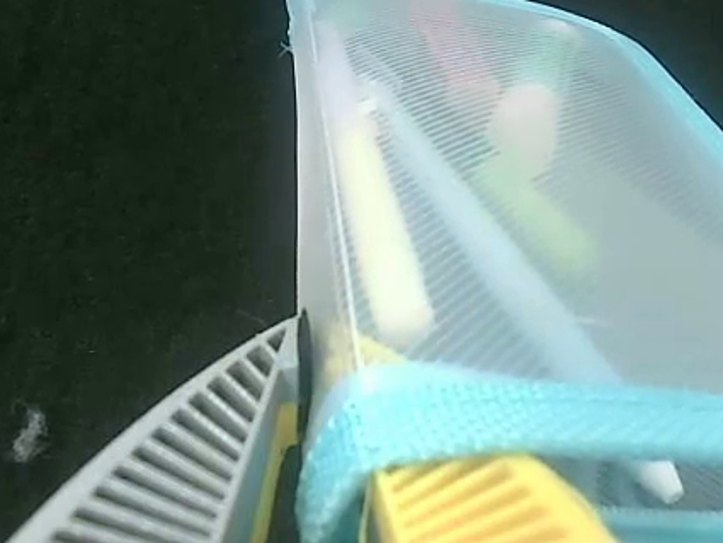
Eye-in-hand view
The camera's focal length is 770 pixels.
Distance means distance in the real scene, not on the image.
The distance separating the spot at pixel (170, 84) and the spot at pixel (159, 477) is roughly 18 centimetres.
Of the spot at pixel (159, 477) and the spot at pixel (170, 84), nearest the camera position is the spot at pixel (159, 477).
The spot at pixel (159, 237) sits 24 centimetres from the camera.
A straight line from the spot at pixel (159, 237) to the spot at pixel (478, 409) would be 16 centimetres long.
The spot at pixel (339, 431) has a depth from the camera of 10 centimetres.
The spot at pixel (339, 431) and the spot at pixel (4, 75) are 20 centimetres apart.
